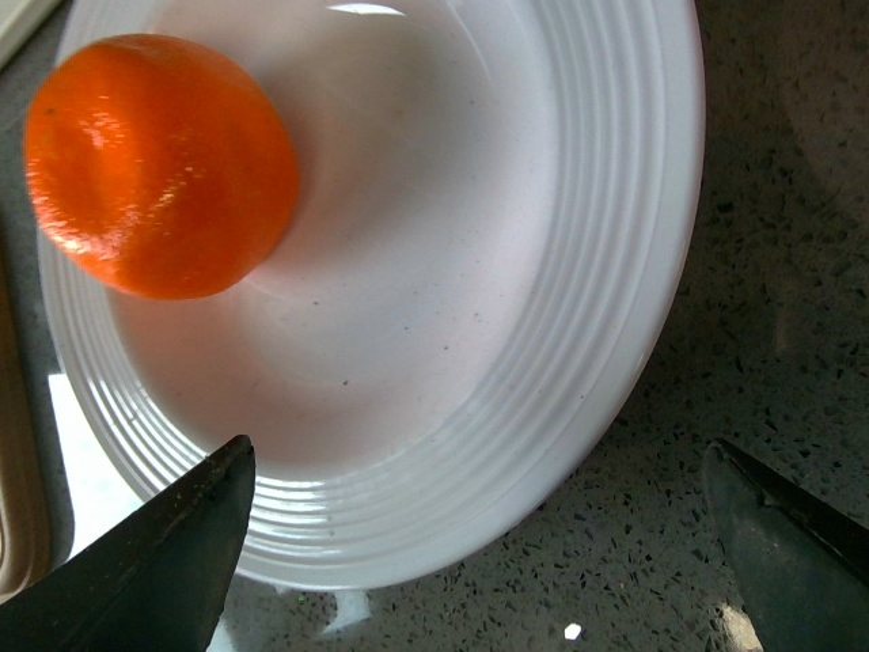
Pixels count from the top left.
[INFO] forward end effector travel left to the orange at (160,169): 0.06 m.
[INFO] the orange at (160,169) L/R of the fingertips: Left.
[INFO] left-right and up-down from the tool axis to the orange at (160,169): Left: 0.07 m; up: 0.04 m.
